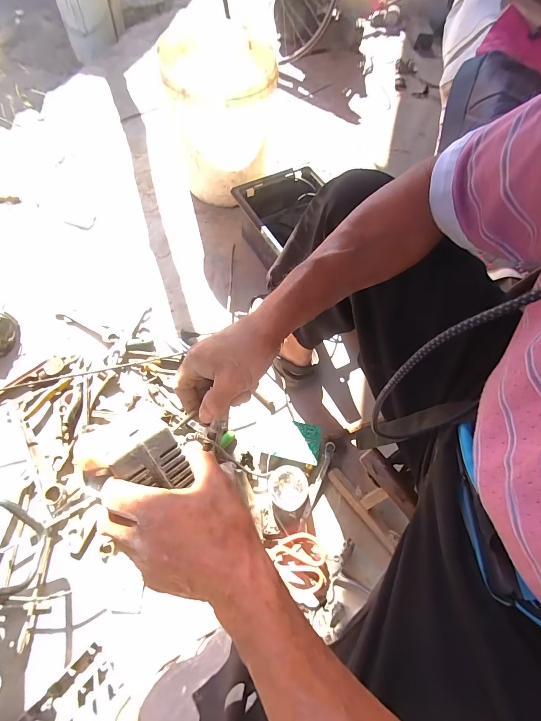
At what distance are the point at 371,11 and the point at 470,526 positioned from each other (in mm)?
2692

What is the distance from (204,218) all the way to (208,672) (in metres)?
1.11

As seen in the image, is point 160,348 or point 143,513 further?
point 160,348

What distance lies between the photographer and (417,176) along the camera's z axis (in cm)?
34.1

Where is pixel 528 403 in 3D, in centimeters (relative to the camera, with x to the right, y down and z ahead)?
(19.6, 3.3, 24.9)

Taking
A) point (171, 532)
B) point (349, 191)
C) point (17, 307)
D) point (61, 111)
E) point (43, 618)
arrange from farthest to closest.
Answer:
point (61, 111) → point (17, 307) → point (43, 618) → point (349, 191) → point (171, 532)

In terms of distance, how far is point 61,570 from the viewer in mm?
634

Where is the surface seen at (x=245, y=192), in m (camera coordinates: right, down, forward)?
(-0.071, -0.473, 0.910)

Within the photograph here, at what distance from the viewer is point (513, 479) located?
0.793ft

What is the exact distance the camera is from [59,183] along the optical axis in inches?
43.51

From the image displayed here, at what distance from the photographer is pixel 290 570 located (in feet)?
2.12

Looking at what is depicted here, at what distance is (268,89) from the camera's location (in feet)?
2.74

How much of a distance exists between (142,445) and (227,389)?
0.09 metres

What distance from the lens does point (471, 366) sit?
1.236 ft

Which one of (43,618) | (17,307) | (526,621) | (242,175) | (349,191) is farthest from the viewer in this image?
(242,175)

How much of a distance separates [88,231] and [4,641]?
103.3 centimetres

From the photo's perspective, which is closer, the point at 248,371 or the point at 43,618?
the point at 248,371

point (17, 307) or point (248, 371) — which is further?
point (17, 307)

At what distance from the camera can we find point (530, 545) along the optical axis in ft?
0.72

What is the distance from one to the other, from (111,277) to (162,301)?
188 mm

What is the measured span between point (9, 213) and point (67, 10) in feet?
3.53

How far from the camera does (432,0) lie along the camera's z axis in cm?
176.9

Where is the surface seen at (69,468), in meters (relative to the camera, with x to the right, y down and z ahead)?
(-0.445, 0.239, 0.701)
